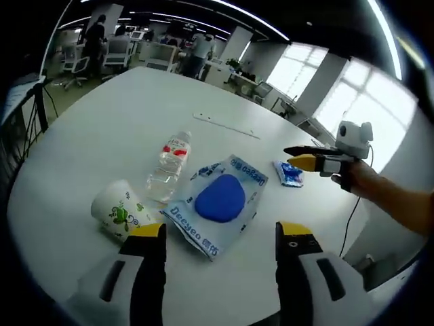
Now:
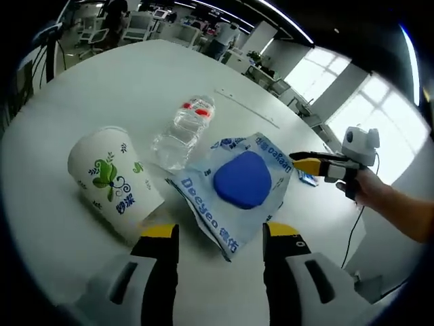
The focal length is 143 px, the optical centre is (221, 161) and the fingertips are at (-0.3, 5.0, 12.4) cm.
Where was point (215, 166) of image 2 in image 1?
[195, 193]
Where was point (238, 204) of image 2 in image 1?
[216, 219]
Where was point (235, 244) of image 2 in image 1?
[216, 249]
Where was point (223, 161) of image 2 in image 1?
[202, 188]
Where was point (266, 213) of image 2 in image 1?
[241, 223]
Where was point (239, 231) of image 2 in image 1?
[218, 240]
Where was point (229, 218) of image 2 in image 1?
[210, 231]
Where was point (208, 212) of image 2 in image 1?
[192, 229]
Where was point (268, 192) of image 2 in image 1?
[242, 206]
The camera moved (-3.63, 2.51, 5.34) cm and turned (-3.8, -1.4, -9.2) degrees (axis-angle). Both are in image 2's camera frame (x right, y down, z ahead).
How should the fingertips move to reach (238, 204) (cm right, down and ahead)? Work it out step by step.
In image 1: (216, 219)
Lens distortion: small
Without the rotation = (216, 219) rotated by (3.8, 1.4, 9.2) degrees = (211, 207)
Disparity in x = 211 − 238 = -27 px
Pixels from centre = 211 − 221 = -10 px
Depth = (focal length × move right − pixels from centre × move ahead) ÷ disparity = (143 × (-3.63) − (-10) × 5.34) ÷ (-27) = (-519.09 − (-53.4)) ÷ (-27) = -465.69 ÷ (-27) = 17.2 cm
Right of the camera ≈ 2.2 cm
Down from the camera ≈ 5.3 cm
Offset = (right, down, depth) − fingertips = (2.2, 5.3, 17.2) − (-0.3, 5.0, 12.4) = (2.5, 0.3, 4.8) cm
Would closing now pinch that exact spot? no
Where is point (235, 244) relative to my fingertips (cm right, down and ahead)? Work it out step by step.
In image 1: (216, 249)
Lens distortion: too large to triangulate
Depth ≈ 13.0 cm
Right of the camera ≈ 1.5 cm
Down from the camera ≈ 8.7 cm
Offset = (right, down, depth) − fingertips = (1.5, 8.7, 13.0) − (-0.3, 5.0, 12.4) = (1.8, 3.7, 0.6) cm
Would closing now pinch that exact spot? no
